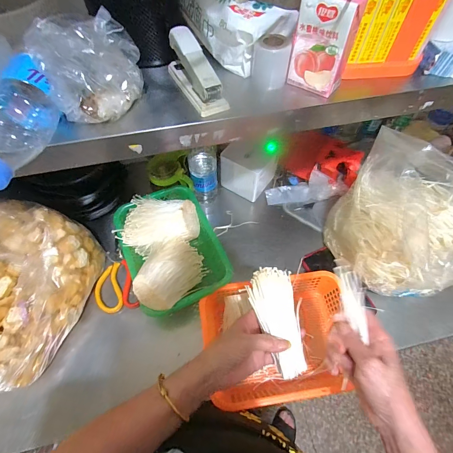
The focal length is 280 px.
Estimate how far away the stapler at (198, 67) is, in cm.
36.6
